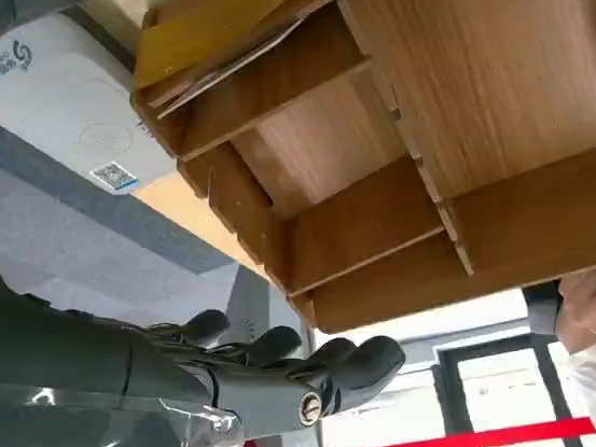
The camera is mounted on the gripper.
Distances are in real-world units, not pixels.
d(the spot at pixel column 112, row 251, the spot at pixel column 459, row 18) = 194.3 centimetres
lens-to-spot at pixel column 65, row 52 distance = 22.6 centimetres
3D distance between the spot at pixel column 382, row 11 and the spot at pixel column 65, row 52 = 15.4 centimetres
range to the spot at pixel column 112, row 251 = 194.3 centimetres
